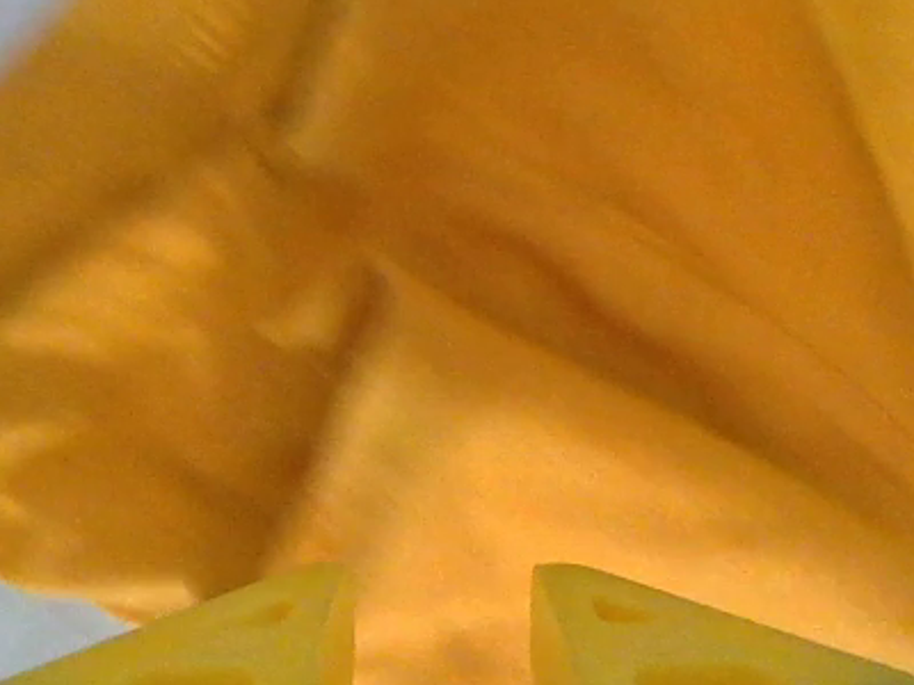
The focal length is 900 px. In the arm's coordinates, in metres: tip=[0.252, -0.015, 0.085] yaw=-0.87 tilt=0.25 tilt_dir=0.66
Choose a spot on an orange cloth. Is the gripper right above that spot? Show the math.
Orange cloth: at (602, 144)
Spot straight below the gripper: (435, 428)
Offset right in the picture ≈ 0.027 m
Offset up in the picture ≈ 0.044 m
Picture right, in the arm's axes = (cos(yaw), sin(yaw)) = (cos(-0.87), sin(-0.87)) = (0.645, -0.764)
Picture up, in the arm's axes = (-sin(yaw), cos(yaw)) = (0.764, 0.645)
Move = offset right · picture right + offset up · picture up = 0.027 · (0.645, -0.764) + 0.044 · (0.764, 0.645) = (0.051, 0.008) m
Target = tip + move = (0.252, -0.015) + (0.051, 0.008) = (0.303, -0.007) m
Distance to move = √(0.051² + 0.008²) = 0.052 m
Lined up (within 0.02 m)? 0.052 ≥ 0.02, so no
